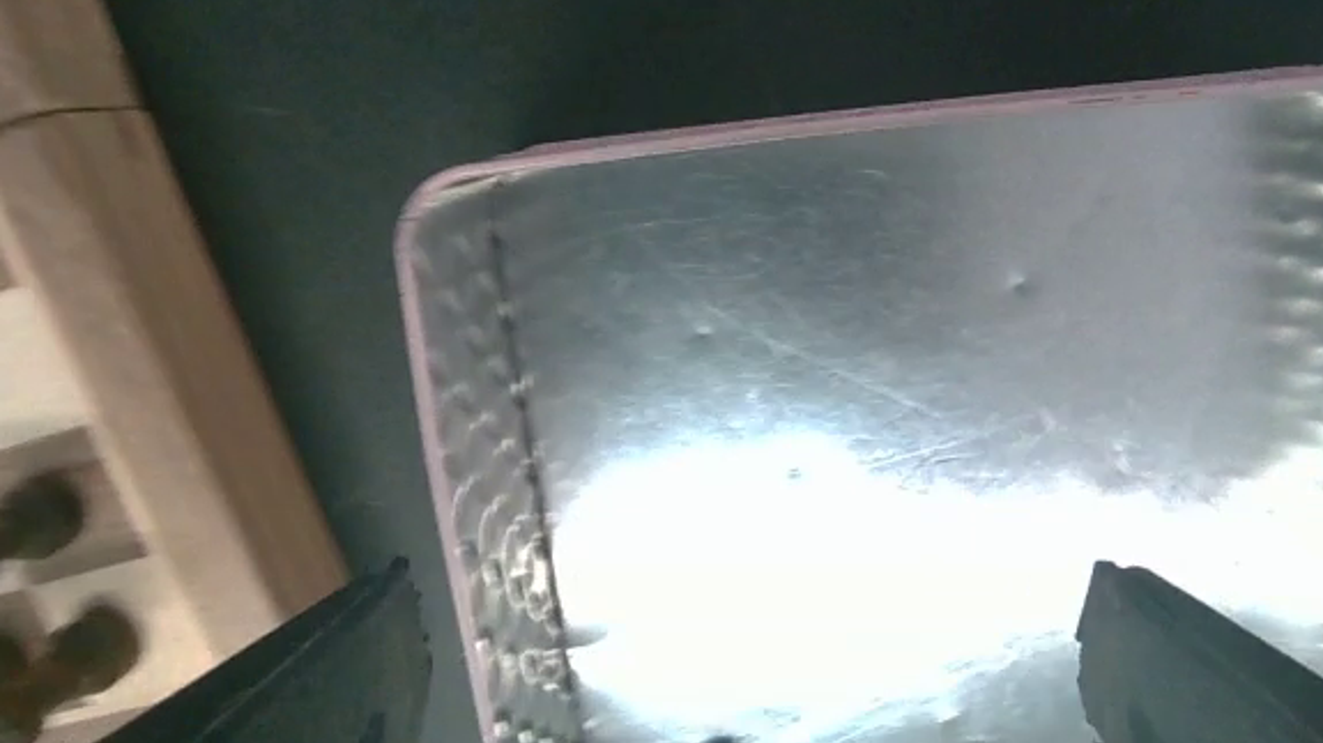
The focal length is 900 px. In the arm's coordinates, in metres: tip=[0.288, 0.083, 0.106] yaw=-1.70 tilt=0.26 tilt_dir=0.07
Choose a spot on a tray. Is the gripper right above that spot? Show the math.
Tray: pixel (799, 403)
Spot straight below the gripper: (774, 371)
Error right in the image ≈ 0.005 m
Error up in the image ≈ -0.007 m
Image right, in the arm's axes = (cos(yaw), sin(yaw)) = (cos(-1.70), sin(-1.70)) = (-0.129, -0.992)
Image up, in the arm's axes = (-sin(yaw), cos(yaw)) = (0.992, -0.129)
Move = error right × image right + error up × image up = 0.005 × (-0.129, -0.992) + (-0.007) × (0.992, -0.129) = (-0.008, -0.004) m
Goal = tip + move = (0.288, 0.083) + (-0.008, -0.004) = (0.280, 0.079) m
Distance to move = √((-0.008)² + (-0.004)²) = 0.009 m
Lined up (within 0.02 m)? 0.009 < 0.02, so yes
